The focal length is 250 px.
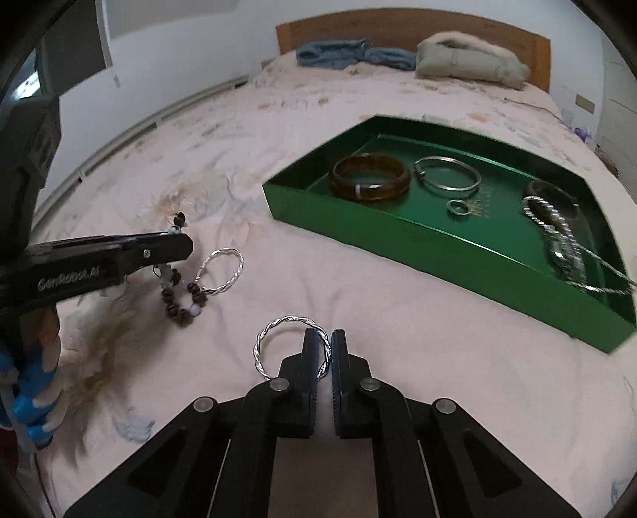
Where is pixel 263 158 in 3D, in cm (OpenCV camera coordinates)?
(-7.7, -14.4, 28.4)

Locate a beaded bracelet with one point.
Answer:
[181, 295]

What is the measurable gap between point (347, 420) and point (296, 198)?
5.66 inches

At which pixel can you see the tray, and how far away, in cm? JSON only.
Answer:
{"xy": [398, 239], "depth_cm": 14.0}

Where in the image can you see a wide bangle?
(371,181)

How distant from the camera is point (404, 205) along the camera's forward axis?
0.189 meters

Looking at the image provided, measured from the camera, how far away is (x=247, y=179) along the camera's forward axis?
25.0 cm

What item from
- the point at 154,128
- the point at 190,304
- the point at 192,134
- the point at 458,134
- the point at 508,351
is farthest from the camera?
the point at 154,128

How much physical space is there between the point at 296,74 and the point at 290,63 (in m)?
0.171

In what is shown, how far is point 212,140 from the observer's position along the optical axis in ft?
1.378

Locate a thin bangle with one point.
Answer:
(446, 175)

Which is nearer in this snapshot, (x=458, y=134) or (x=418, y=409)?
(x=418, y=409)

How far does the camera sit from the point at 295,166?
20.0 cm

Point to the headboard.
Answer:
(398, 27)

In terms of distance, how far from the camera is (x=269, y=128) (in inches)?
15.16

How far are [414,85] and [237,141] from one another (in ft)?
2.400

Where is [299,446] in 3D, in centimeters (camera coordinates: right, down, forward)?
(-1.1, 7.9, 9.1)

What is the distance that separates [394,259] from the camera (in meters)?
0.152

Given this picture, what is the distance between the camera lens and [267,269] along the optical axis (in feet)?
0.533

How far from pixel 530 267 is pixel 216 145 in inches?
18.97

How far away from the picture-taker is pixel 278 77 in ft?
3.532

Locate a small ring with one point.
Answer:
(458, 207)

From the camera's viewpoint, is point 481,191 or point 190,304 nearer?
point 190,304
